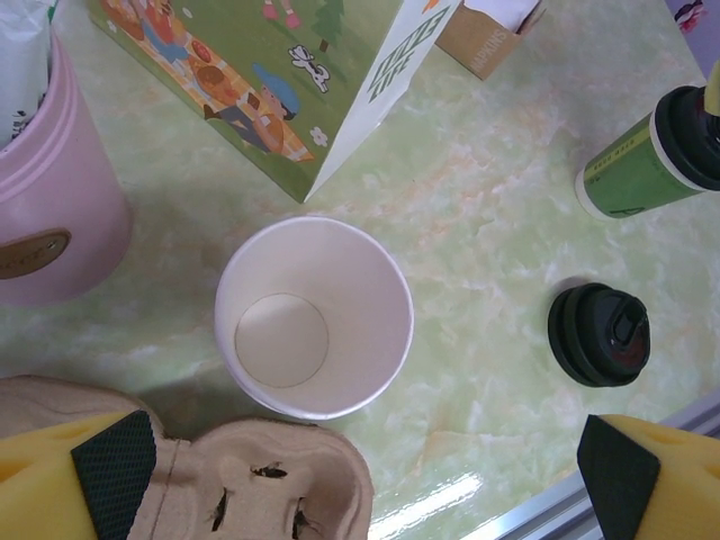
- Panning which way, right or left, would bring the round black lid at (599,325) through the centre of the view before it exits?
- Right.
- If the arm swaps the places of the round black lid and the unlidded paper cup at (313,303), which way does the unlidded paper cup travel in the image, right or left?
- Right.
